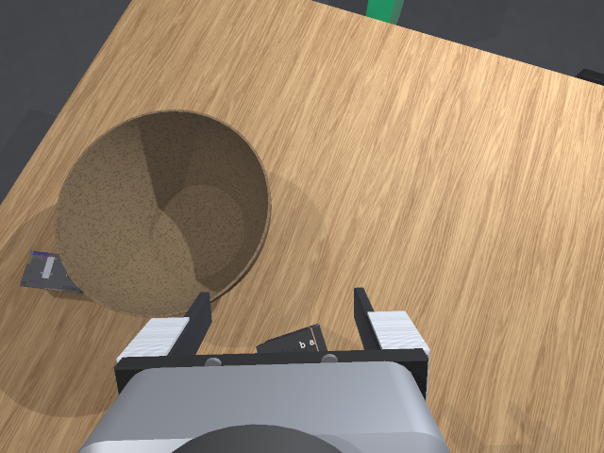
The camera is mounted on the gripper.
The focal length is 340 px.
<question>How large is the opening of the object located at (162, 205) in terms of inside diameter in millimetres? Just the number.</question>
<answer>251</answer>
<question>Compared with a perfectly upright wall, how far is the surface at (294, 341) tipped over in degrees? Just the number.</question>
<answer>90</answer>
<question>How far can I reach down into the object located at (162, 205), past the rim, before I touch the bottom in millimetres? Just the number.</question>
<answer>122</answer>
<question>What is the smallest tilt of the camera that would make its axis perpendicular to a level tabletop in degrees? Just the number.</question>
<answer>15</answer>
